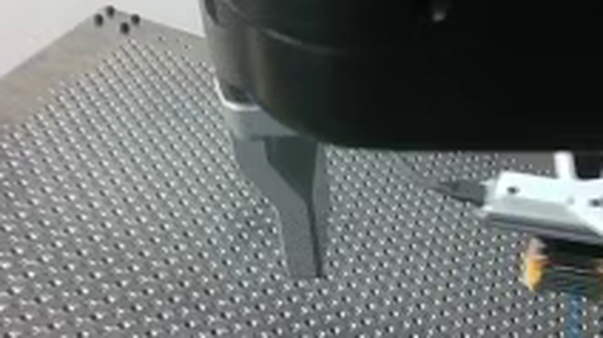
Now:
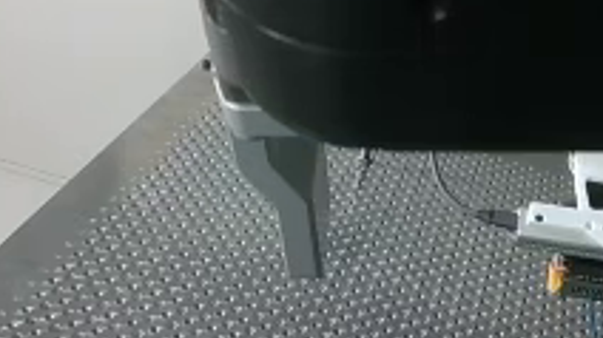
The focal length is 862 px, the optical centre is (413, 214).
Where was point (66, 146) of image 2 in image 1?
out of view
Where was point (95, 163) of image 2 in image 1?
out of view
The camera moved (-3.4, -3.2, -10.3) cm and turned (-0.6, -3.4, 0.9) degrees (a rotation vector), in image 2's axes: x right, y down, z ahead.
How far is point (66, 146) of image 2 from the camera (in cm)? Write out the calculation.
Same point in image 1: out of view, so can't triangulate
Depth ~ 187.8 cm
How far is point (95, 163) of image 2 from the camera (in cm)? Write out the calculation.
Same point in image 1: out of view, so can't triangulate
Depth ~ 87.8 cm
